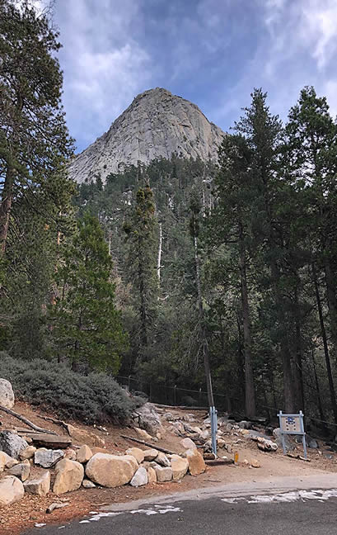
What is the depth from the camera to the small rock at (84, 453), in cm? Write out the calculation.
Opposite edges: (76, 461), (89, 447)
True size parallel to the image plane ≈ 31.6 cm
Apparent size = √((89 - 76)² + (461 - 447)²) = 19 px
Focal length ≈ 320 px
Distance from the camera = focal length · true size / apparent size = 320 · 31.6 / 19 = 532.2 cm
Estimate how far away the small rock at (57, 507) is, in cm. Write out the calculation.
Opposite edges: (46, 511), (68, 502)
True size parallel to the image plane ≈ 31.2 cm
Apparent size = √((68 - 46)² + (511 - 502)²) = 24 px
Distance from the camera = focal length · true size / apparent size = 320 · 31.2 / 24 = 416.0 cm
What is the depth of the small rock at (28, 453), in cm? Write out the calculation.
Opposite edges: (20, 460), (35, 447)
True size parallel to the image plane ≈ 32.4 cm
Apparent size = √((35 - 20)² + (460 - 447)²) = 20 px
Distance from the camera = focal length · true size / apparent size = 320 · 32.4 / 20 = 518.4 cm
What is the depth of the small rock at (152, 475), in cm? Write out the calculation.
Opposite edges: (150, 466), (152, 483)
True size parallel to the image plane ≈ 31.2 cm
Apparent size = √((152 - 150)² + (483 - 466)²) = 17 px
Distance from the camera = focal length · true size / apparent size = 320 · 31.2 / 17 = 587.3 cm
